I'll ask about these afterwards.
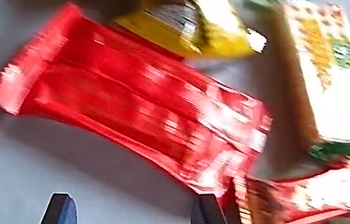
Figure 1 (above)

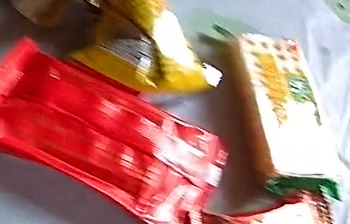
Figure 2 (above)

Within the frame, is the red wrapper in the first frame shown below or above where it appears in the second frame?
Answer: above
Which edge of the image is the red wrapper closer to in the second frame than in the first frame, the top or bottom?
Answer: bottom
